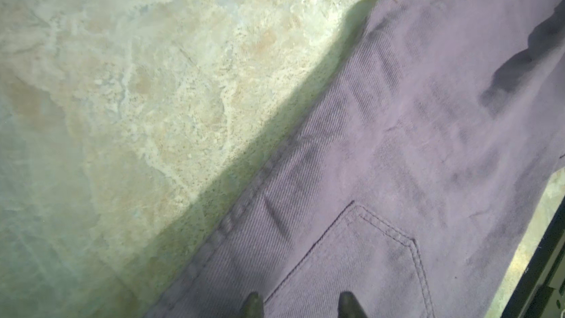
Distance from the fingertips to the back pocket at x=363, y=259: 3.3 inches.
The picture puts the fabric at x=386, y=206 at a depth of 6.9 inches.
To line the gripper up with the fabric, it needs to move 2.6 inches to the right.
